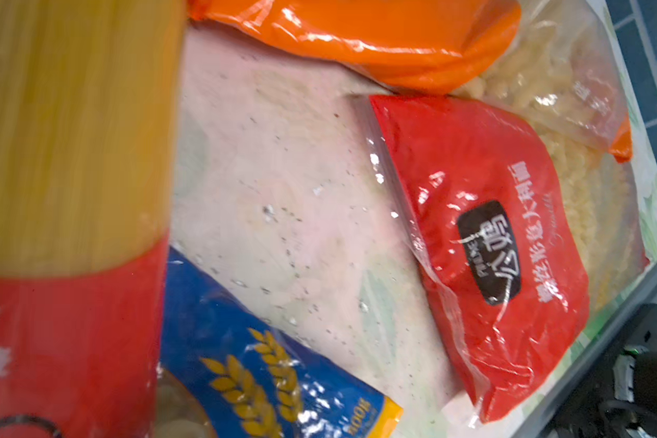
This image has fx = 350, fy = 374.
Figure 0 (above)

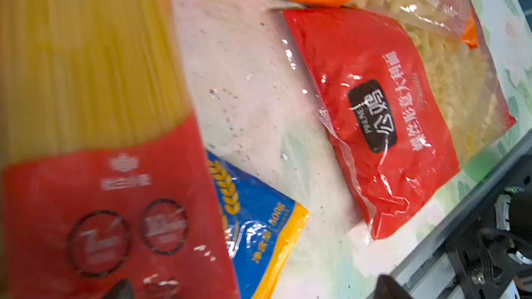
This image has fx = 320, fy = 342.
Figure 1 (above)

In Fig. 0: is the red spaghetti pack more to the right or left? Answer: Right.
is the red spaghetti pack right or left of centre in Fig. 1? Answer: Right.
